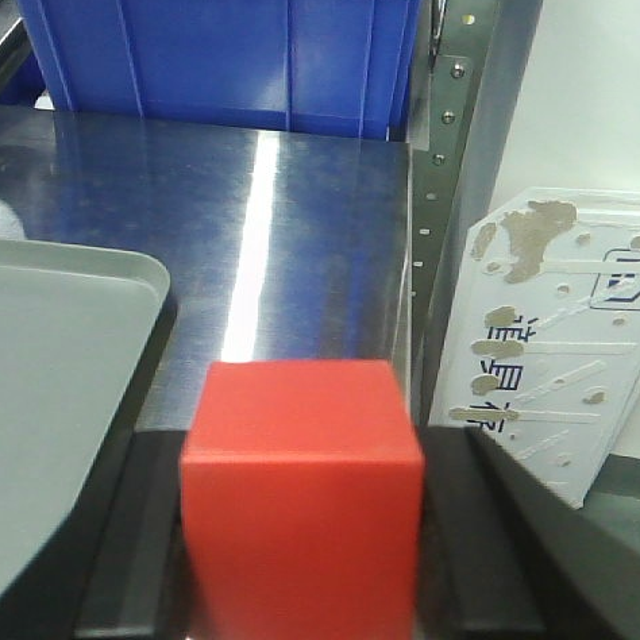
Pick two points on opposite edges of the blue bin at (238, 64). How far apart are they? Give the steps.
Actual size: about 31.5 cm
Edges: (41, 64), (408, 64)
Apparent size = 408 - 41 = 367 px
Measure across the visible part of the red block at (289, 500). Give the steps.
Actual size: about 3.2 cm
Edges: (182, 500), (420, 500)
Apparent size = 420 - 182 = 238 px
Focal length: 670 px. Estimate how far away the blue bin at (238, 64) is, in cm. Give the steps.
Depth = focal length * actual size / apparent size = 670 * 31.5 / 367 = 57.5 cm
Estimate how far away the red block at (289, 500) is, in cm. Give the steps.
Depth = focal length * actual size / apparent size = 670 * 3.2 / 238 = 9.0 cm
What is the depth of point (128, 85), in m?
0.588
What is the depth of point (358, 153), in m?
0.557
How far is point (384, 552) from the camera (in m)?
0.092
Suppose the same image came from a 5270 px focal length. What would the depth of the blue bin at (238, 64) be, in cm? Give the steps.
Depth = focal length * actual size / apparent size = 5270 * 31.5 / 367 = 452.3 cm
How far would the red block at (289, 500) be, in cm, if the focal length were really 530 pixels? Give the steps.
Depth = focal length * actual size / apparent size = 530 * 3.2 / 238 = 7.1 cm
